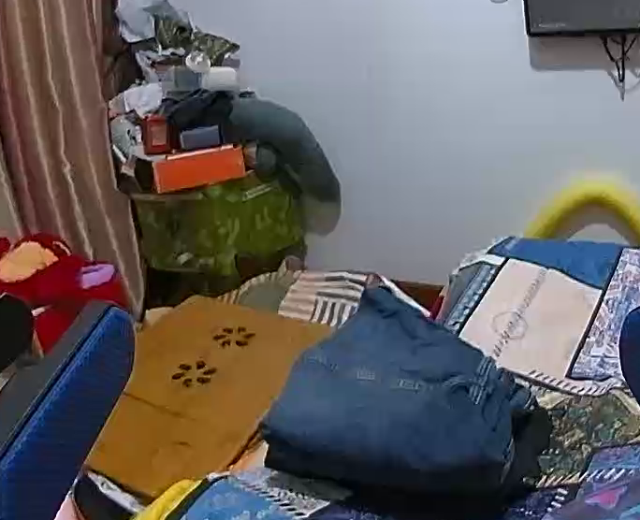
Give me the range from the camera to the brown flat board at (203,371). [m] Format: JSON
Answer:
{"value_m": 0.964}
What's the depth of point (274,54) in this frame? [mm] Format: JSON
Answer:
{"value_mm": 1923}
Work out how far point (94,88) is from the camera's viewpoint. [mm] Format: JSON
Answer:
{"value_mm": 1839}
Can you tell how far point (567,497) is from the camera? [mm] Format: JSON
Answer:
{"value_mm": 506}
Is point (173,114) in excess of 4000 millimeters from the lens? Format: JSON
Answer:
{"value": false}
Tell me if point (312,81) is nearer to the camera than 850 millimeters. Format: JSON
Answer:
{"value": false}
